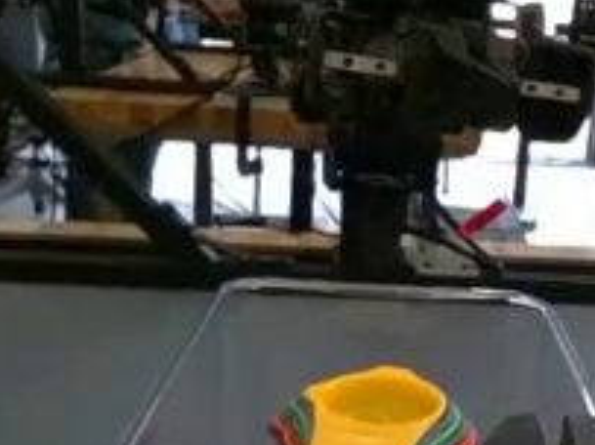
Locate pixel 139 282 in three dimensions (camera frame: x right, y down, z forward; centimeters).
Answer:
(-11.9, 4.8, 78.2)

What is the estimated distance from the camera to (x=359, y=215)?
2.443 feet

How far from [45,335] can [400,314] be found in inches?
11.14

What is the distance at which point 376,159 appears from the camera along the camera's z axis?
2.385 feet

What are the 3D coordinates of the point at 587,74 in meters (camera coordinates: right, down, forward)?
(0.177, -0.091, 0.579)

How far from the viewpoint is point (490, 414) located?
1.547 ft

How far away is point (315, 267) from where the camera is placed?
796mm

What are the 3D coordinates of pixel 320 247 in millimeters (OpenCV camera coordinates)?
(22, 22, 823)

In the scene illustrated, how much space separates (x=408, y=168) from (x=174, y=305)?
199 millimetres

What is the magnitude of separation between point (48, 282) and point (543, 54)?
410 millimetres

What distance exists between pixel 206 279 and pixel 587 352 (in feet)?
1.00

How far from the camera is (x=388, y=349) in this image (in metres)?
0.48

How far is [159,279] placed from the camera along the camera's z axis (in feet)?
2.57

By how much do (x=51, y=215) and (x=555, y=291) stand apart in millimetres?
440

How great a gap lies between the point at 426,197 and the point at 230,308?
0.34 metres

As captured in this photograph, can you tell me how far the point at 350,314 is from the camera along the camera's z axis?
0.48 meters

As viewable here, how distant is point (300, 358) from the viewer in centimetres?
47.9

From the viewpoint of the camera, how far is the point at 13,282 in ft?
2.48
